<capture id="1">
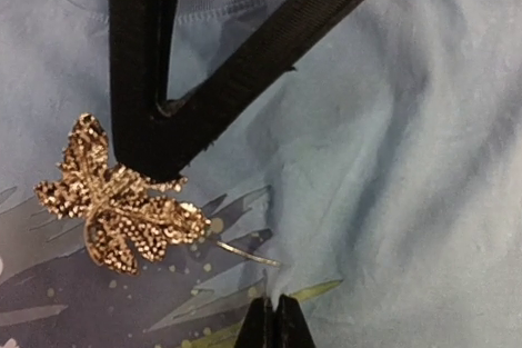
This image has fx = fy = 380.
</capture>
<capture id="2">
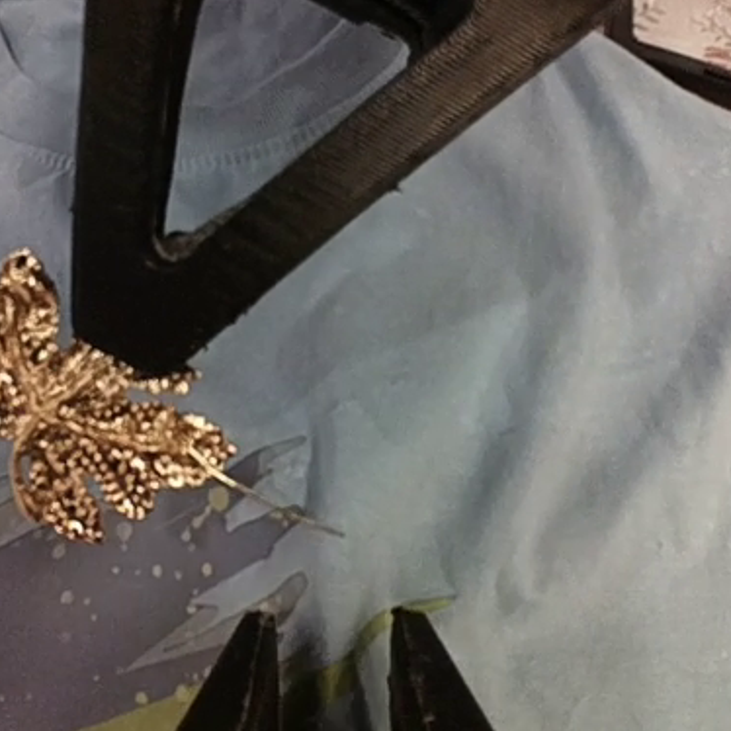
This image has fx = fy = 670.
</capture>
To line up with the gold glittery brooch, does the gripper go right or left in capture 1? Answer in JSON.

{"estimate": "left"}

